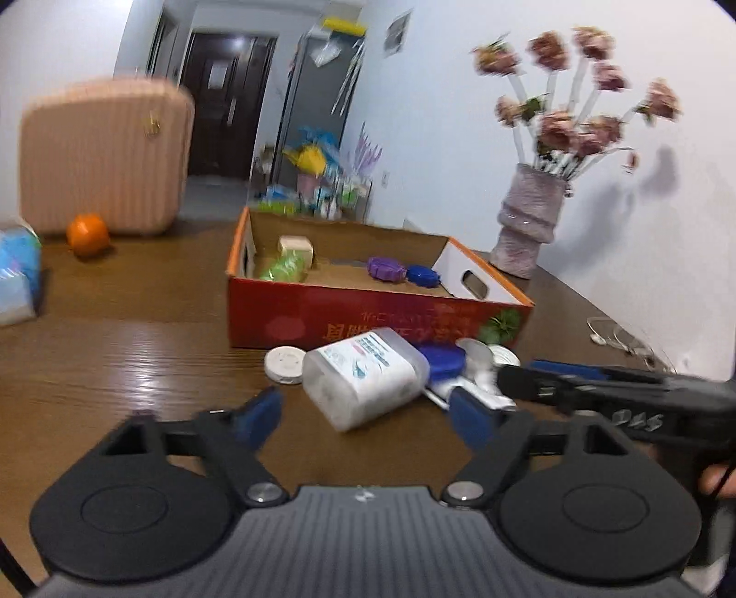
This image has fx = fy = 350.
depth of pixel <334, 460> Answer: 22.0 cm
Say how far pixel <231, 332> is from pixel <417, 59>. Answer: 195.6 cm
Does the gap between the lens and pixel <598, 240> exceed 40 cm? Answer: yes
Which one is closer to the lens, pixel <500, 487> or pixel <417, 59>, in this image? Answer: pixel <500, 487>
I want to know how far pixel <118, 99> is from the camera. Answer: 32.2 cm
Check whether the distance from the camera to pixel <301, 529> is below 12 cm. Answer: yes
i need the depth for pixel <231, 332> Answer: 28.8 cm
